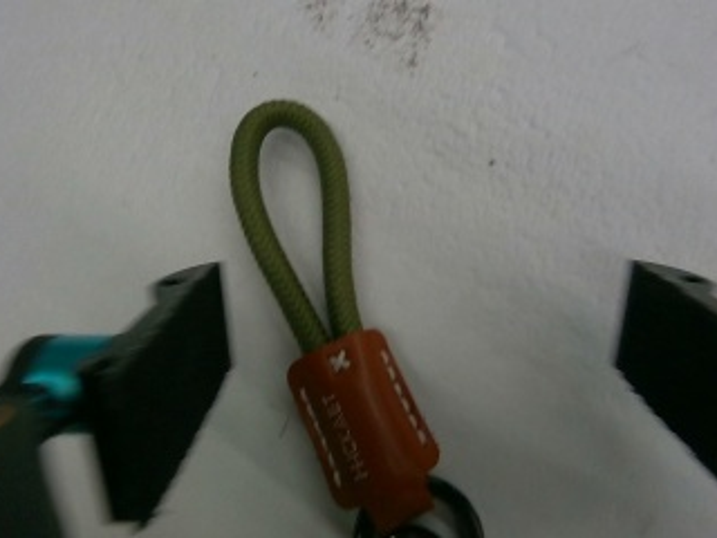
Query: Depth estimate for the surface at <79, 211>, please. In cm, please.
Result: 14 cm.
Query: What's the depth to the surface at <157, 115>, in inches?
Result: I'd estimate 6 in.
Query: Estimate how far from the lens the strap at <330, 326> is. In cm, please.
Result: The depth is 12 cm.
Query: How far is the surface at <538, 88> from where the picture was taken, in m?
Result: It's roughly 0.13 m from the lens.
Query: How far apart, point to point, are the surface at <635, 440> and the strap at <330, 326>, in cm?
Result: That's roughly 7 cm.
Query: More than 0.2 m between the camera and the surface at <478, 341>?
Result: no
